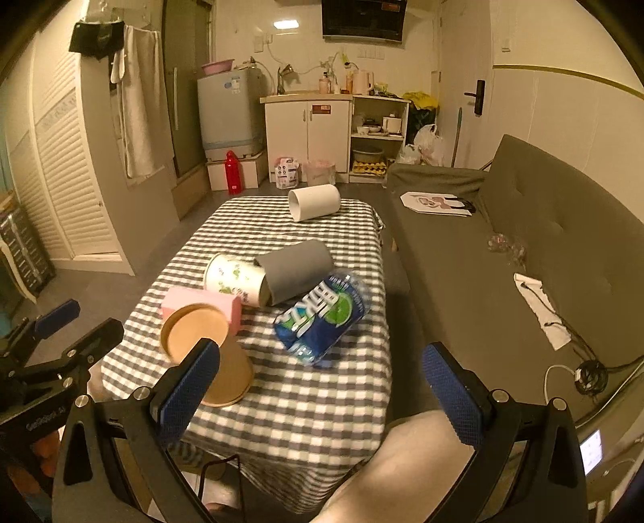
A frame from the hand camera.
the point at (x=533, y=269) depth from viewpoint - 671 millimetres
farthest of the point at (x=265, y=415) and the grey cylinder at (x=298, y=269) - the grey cylinder at (x=298, y=269)
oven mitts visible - no
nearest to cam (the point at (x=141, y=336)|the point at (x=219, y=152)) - the point at (x=141, y=336)
